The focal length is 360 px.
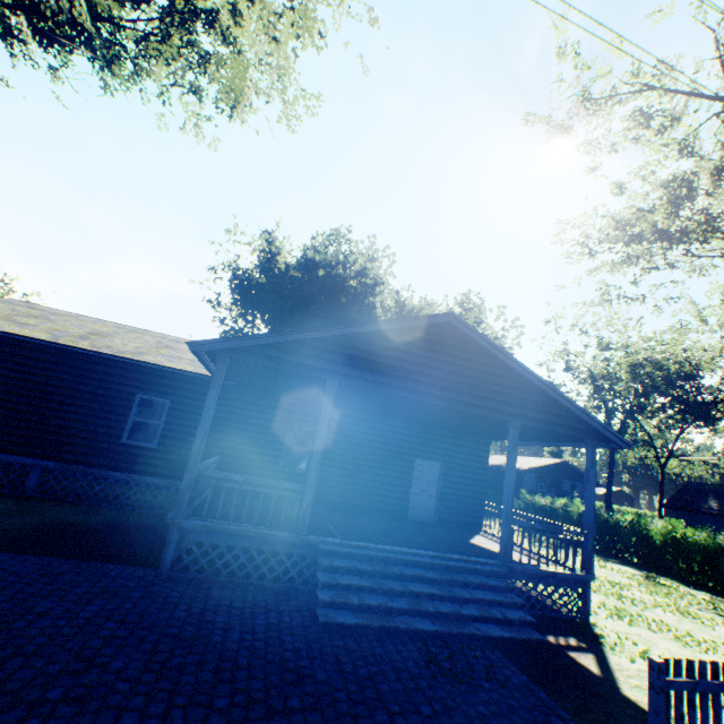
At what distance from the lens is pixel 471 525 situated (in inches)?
548

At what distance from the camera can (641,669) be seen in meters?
6.89

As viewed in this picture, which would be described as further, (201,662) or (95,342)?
(95,342)

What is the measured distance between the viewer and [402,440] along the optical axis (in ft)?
45.5

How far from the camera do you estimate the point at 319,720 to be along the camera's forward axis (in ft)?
13.4

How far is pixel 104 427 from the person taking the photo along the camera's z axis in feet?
37.7

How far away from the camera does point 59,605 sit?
536 centimetres

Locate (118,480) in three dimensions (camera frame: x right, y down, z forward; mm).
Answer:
(-7660, 3715, 11375)

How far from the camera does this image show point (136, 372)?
473 inches

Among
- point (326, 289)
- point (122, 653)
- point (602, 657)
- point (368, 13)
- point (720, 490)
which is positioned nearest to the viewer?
point (122, 653)

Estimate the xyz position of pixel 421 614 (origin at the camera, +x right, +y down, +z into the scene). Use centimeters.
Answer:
(123, 522, 748)

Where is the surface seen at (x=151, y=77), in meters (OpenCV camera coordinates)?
(-11.24, -15.15, 19.28)

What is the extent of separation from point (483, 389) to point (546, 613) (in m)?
5.60

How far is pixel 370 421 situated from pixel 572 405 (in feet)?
22.3

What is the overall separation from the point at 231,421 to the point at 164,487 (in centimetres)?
283

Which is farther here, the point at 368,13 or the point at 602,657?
the point at 368,13

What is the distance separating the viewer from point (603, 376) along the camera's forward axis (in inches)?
1832

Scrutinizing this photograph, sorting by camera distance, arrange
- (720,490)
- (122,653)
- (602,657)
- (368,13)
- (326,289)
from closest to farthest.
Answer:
(122,653) → (602,657) → (368,13) → (720,490) → (326,289)

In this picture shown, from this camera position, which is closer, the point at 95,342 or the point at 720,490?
the point at 95,342

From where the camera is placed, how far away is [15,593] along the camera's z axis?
547 cm

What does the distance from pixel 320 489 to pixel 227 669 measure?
815cm

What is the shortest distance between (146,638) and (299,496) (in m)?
3.45

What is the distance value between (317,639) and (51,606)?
3947mm
